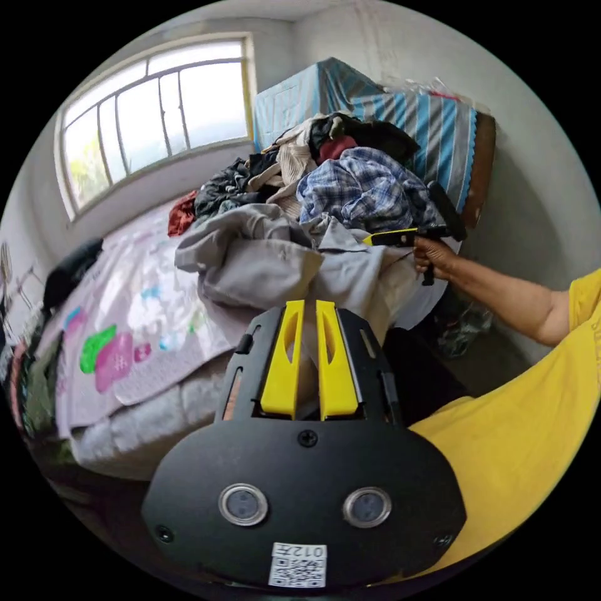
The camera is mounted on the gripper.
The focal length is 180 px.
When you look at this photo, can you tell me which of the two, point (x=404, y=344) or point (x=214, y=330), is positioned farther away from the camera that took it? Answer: point (x=404, y=344)
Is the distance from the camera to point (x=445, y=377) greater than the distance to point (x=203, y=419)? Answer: yes
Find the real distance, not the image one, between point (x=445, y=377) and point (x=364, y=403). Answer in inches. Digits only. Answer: 18.4
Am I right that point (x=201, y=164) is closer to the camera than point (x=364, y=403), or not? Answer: no
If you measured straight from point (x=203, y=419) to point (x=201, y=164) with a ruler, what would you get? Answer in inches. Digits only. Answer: 91.3
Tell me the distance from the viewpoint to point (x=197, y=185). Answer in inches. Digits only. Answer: 59.1
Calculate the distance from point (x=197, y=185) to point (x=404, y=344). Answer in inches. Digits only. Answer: 92.3
